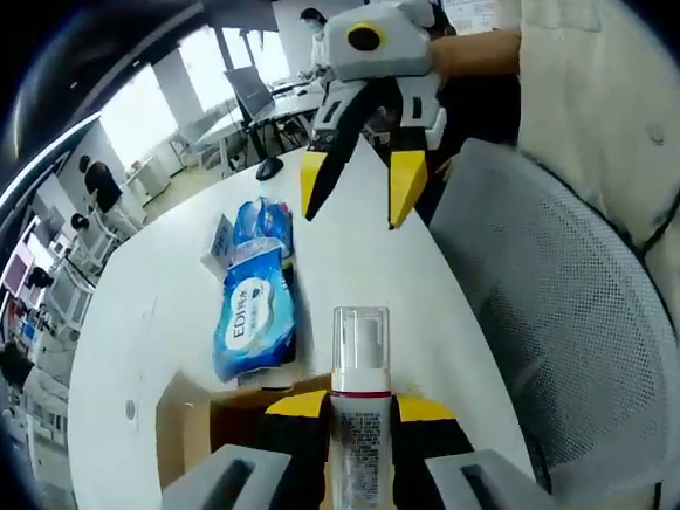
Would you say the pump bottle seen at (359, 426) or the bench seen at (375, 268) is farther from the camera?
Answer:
The bench.
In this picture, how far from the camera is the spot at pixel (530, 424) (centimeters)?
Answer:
16.0 cm.
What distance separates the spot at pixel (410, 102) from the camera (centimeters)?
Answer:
14.6 cm.
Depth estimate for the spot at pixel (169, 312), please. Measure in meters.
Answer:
0.394 m.
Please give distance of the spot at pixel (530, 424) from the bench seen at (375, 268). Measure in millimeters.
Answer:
288 mm.
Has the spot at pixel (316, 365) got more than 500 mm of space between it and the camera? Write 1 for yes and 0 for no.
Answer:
0
